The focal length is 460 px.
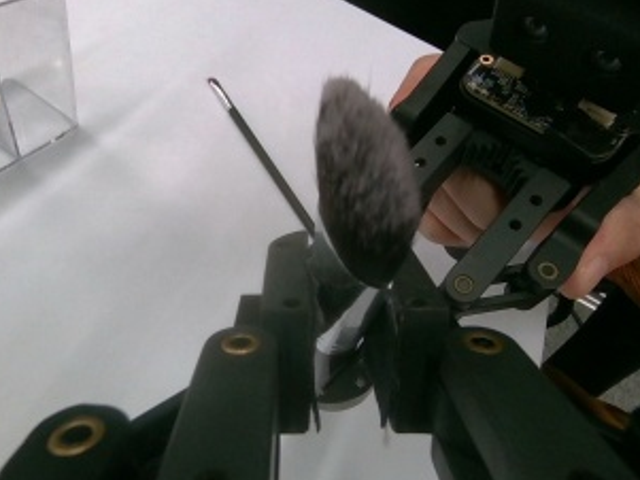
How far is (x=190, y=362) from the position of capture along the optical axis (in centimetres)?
20.7

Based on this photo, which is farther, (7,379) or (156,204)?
(156,204)

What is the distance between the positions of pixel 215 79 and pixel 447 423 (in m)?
0.304

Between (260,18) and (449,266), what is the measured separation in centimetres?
26.3

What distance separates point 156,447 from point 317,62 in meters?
0.363

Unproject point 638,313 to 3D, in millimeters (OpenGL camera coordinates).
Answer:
(276, -64, -414)

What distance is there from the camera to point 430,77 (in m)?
0.151

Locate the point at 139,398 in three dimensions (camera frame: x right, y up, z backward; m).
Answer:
(-0.077, -0.067, -0.191)

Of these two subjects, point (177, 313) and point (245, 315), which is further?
point (177, 313)

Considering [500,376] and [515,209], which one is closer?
[500,376]

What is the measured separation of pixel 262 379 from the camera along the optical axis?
6.2cm

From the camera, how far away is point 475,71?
0.148 m

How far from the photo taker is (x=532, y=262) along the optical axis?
123mm

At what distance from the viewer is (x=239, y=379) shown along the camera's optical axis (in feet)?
0.203

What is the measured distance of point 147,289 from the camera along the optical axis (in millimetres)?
219

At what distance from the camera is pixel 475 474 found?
0.063 metres
